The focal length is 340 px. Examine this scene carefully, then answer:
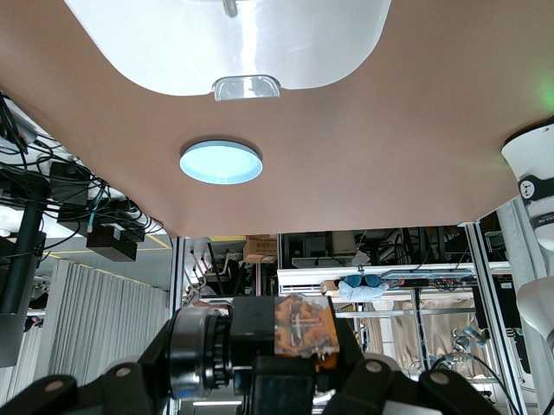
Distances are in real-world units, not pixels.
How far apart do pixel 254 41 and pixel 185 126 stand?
40.6 cm

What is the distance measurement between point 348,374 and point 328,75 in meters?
0.269

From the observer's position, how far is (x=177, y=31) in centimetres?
26.3

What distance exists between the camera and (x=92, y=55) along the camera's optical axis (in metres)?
0.474

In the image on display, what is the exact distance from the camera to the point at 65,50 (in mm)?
464

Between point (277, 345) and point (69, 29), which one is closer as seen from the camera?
point (277, 345)

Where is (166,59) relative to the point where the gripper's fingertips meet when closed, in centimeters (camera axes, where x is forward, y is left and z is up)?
(12.5, 8.7, 19.0)

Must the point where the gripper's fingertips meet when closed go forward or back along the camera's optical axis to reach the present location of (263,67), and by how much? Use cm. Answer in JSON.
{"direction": "forward", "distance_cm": 13.8}

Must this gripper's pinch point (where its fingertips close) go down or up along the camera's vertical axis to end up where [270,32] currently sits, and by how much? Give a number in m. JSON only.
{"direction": "up", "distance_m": 0.201}

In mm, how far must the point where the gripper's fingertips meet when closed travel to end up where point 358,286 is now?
2489

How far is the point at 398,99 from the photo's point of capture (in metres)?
0.587

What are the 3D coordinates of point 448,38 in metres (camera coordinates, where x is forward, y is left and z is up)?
(0.464, -0.238, 0.239)

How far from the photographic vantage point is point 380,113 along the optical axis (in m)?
0.623

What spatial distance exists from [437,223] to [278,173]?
0.778m

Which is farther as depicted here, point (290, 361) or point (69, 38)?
point (69, 38)

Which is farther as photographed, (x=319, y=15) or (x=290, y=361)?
(x=319, y=15)

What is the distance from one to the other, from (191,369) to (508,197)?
1.214 meters

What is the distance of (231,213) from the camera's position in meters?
1.129

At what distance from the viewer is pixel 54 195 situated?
2.906ft

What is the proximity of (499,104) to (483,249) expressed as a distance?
95.2 centimetres

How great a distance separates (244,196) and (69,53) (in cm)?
58.0

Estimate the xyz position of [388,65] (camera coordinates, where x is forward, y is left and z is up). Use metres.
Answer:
(0.510, -0.167, 0.220)

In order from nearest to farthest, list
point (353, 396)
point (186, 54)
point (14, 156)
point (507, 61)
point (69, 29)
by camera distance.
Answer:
point (353, 396), point (186, 54), point (69, 29), point (507, 61), point (14, 156)

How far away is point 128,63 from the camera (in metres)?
0.292

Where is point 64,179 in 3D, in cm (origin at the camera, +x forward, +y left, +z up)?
(81.3, 52.5, 7.2)

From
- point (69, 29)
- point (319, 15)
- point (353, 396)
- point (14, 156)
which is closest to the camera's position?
point (353, 396)

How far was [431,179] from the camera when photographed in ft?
2.986
